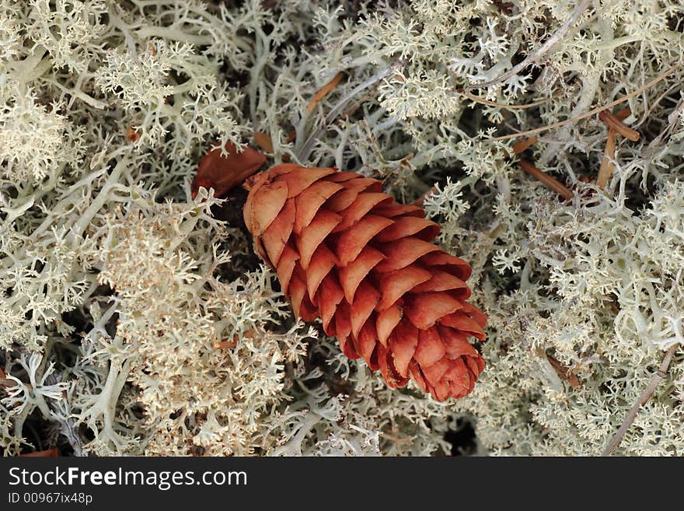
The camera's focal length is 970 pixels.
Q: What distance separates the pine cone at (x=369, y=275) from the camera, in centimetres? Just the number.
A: 14.9
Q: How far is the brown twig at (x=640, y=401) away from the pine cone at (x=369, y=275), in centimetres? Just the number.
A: 4.9
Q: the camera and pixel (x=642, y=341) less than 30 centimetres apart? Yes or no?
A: Yes.
